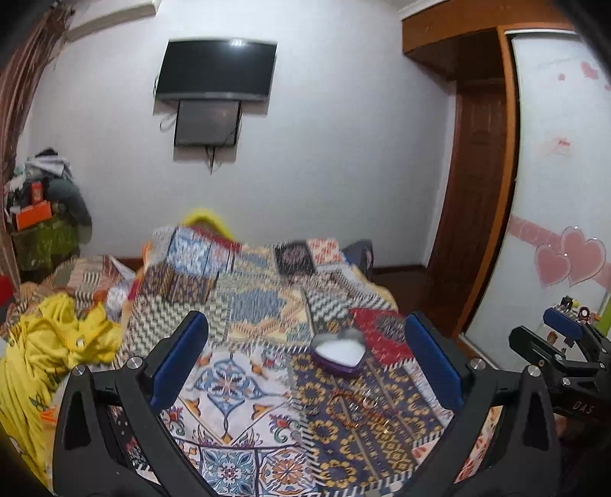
If I'm looking through this camera, how far away is the surface at (402, 164)? 1775 millimetres, roughly.
If I'm looking through this camera, how far away is the surface at (168, 99)? 1034 millimetres, roughly.
If I'm looking through this camera, how far away is the surface at (185, 142)? 1169 millimetres, roughly.
If I'm looking through this camera, how far away is the surface at (389, 128)? 1619 millimetres, roughly.
If I'm looking through this camera, how far away is the surface at (442, 244)? 2001 millimetres, roughly.
